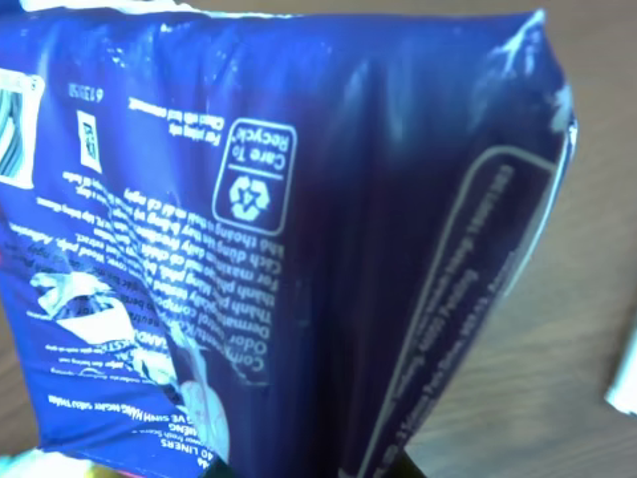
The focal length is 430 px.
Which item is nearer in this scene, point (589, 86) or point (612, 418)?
point (612, 418)

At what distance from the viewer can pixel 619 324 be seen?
28.6cm

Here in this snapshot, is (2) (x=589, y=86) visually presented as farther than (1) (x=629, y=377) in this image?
Yes

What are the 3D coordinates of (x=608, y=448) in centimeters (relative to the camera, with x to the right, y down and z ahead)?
(18.8, 13.6, 28.0)

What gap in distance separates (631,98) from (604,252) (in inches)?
4.31

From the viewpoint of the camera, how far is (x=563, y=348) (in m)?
0.291

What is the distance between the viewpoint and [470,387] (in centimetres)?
29.9

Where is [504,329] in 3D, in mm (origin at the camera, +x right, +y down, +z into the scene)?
(129, 63, 299)

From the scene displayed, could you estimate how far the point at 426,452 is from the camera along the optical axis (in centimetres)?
30.0

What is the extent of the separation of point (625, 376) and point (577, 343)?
0.034 m

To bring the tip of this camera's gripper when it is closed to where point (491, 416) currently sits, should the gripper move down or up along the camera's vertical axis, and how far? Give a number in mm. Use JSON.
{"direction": "down", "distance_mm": 87}

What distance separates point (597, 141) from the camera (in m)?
0.300

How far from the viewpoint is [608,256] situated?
11.46 inches

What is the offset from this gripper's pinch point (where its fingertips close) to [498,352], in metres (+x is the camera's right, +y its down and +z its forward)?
(0.125, 0.044, 0.203)

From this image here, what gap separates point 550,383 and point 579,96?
0.201 m

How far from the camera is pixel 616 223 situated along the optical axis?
11.51 inches

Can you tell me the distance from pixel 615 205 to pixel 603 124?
0.058m

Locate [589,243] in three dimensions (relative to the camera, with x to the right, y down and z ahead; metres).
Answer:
(0.185, 0.003, 0.294)

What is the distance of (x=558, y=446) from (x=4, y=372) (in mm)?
441

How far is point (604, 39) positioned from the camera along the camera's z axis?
0.305 meters

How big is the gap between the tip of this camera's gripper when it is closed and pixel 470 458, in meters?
0.254

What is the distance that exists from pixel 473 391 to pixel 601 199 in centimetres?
15.9

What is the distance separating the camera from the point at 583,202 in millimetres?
298
